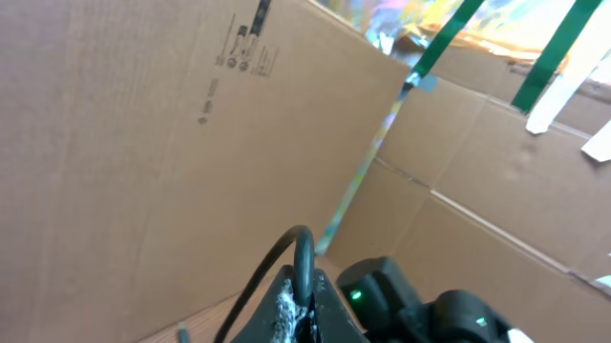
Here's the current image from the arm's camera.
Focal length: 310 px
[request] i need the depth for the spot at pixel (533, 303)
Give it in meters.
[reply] 0.823 meters
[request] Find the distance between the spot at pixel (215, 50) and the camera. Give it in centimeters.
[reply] 44.7 centimeters
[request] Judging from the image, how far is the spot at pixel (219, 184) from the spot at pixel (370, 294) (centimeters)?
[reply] 37.3 centimeters
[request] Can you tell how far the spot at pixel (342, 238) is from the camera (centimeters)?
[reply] 116.7 centimeters
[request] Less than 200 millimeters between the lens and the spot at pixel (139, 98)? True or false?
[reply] False
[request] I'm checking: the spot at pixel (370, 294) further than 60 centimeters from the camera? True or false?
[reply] False
